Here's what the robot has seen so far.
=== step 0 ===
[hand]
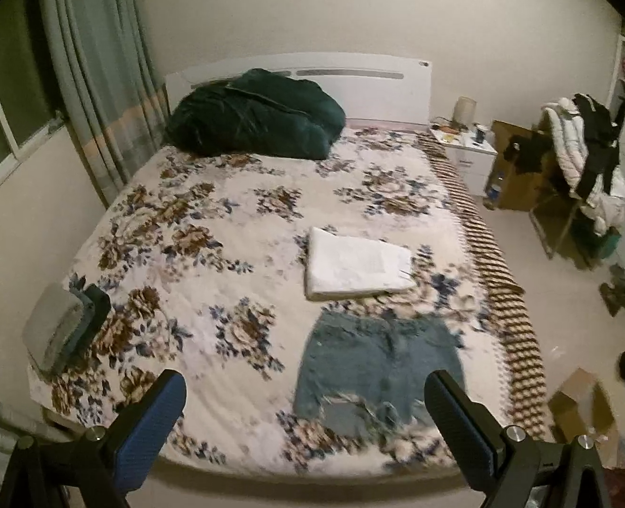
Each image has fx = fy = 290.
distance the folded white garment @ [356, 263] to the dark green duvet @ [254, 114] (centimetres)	99.9
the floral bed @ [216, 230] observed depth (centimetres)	103.8
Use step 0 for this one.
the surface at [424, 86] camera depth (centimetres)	167.1
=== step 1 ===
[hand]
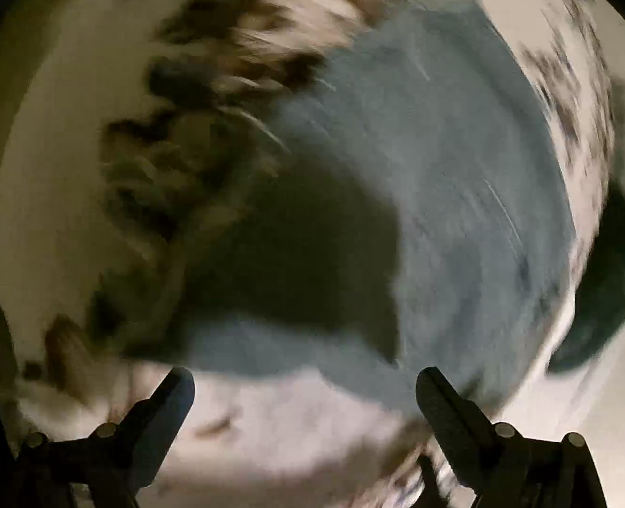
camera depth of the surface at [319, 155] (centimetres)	9.0
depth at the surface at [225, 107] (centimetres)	7.4
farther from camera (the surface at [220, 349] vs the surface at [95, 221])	surface at [220, 349]
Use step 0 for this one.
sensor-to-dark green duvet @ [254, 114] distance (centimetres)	136.0
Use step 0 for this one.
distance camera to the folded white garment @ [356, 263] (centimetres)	86.4
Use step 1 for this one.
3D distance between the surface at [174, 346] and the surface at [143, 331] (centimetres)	1.2
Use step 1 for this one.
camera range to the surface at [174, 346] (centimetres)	8.4
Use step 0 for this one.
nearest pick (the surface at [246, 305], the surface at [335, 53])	surface at [246, 305]
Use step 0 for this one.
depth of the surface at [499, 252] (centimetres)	95.6
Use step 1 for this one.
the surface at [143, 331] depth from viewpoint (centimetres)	7.9
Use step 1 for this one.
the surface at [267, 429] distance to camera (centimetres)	11.1
